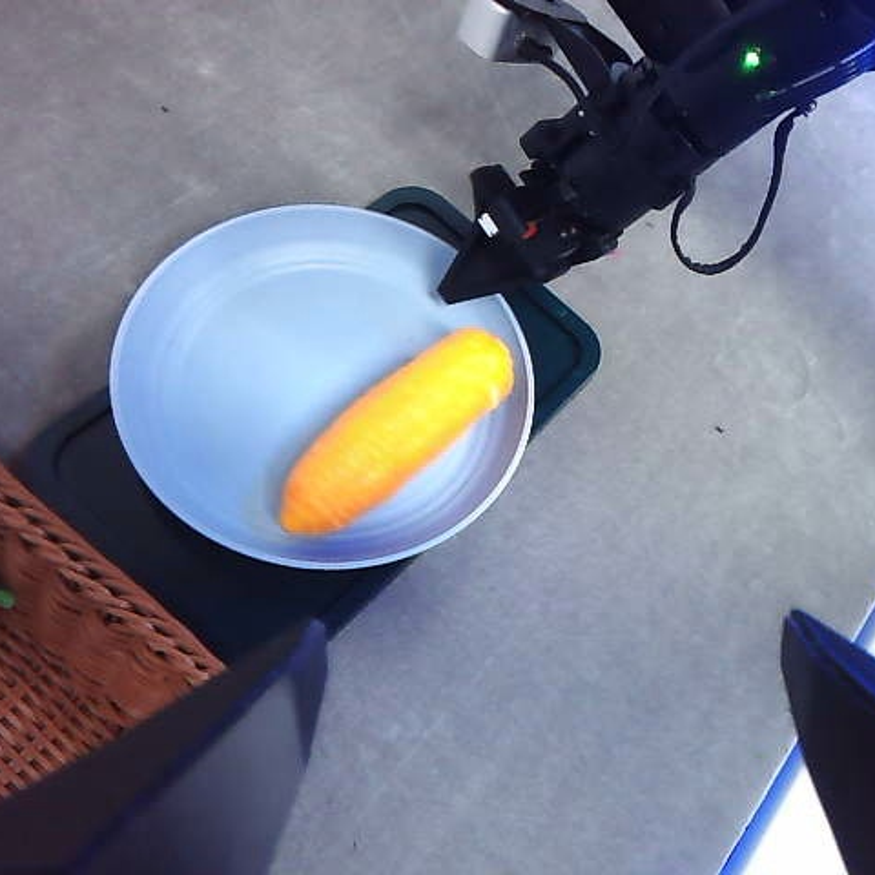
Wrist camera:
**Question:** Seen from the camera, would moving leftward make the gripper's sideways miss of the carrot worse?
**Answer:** no

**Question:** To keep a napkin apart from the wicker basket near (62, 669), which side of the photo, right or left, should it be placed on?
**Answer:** right

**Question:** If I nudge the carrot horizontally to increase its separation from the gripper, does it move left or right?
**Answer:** left

